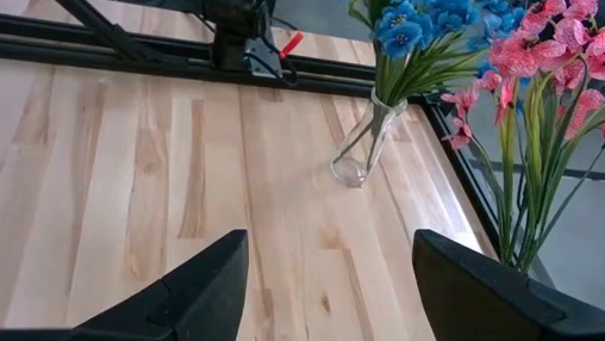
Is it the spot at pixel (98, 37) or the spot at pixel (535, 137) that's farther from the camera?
spot at pixel (98, 37)
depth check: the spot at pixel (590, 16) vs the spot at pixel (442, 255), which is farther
spot at pixel (590, 16)
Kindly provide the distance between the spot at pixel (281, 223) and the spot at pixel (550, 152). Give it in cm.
30.5
